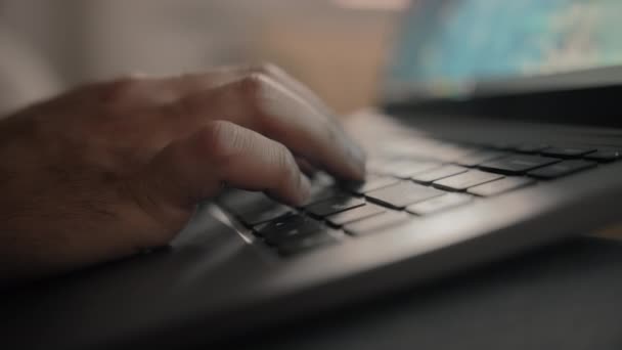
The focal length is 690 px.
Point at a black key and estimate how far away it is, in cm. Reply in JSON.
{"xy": [518, 164], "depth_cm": 16.5}
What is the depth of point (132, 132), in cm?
20.3
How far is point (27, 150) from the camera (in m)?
0.203
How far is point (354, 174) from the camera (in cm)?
19.8
